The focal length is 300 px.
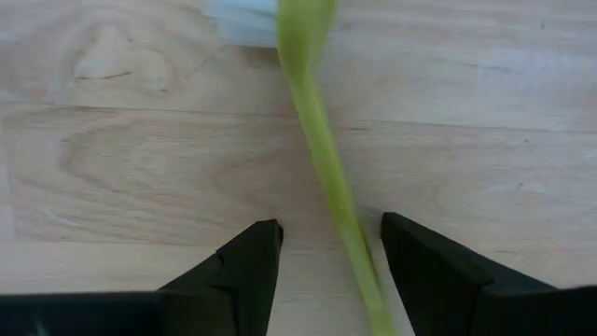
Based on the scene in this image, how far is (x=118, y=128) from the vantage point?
88mm

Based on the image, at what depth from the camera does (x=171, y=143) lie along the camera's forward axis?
0.090 m

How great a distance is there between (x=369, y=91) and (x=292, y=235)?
0.051 metres

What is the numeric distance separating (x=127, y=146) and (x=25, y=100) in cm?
3.0

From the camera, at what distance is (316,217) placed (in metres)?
0.097

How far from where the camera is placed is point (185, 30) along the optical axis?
85mm

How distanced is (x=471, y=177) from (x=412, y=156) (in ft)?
0.069

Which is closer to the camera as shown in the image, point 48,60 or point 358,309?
point 48,60

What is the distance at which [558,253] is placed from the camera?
0.103m

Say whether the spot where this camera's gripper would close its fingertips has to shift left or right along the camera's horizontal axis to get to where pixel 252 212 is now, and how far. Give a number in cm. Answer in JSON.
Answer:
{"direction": "left", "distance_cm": 2.5}

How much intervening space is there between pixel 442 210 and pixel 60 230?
12.2 cm

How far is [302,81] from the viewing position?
0.088 meters

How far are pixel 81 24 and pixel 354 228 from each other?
0.323ft

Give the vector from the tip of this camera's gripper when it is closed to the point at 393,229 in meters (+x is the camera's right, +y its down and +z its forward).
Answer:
(0.019, -0.001, -0.016)

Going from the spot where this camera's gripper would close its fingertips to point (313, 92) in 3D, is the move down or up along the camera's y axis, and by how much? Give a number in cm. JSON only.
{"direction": "up", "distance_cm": 4.2}

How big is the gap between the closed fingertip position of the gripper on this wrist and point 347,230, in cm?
1.3

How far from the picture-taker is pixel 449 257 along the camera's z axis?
0.231 ft

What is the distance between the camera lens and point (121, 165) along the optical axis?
9.0cm

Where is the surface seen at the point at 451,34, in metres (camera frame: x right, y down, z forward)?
(0.044, -0.040, 0.088)

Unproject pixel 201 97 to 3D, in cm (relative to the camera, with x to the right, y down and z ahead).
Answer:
(-2.9, -2.2, 8.9)

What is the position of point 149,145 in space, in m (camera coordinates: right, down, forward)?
(-0.045, -0.008, 0.089)

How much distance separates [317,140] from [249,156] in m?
0.021

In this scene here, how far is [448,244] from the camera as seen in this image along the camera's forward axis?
3.09 inches
